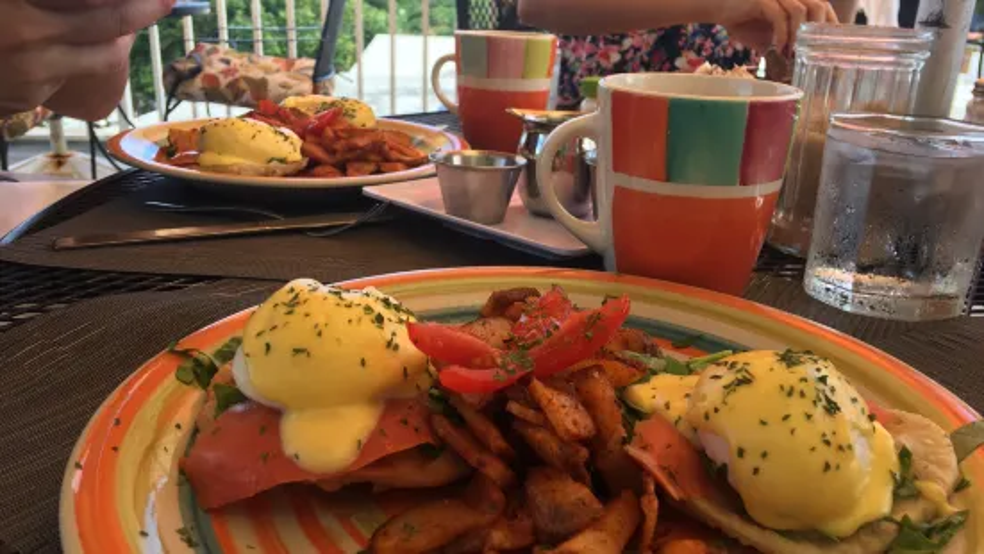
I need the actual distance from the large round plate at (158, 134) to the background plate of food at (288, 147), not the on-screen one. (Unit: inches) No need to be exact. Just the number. 6
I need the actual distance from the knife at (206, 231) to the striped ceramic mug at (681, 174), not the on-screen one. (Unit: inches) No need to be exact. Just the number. 11
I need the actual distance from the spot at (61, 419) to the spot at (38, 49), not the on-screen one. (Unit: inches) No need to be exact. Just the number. 9
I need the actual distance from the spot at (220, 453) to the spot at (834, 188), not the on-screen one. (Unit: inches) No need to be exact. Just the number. 14
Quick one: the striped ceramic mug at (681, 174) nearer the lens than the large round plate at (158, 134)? yes
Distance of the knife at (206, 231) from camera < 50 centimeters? no
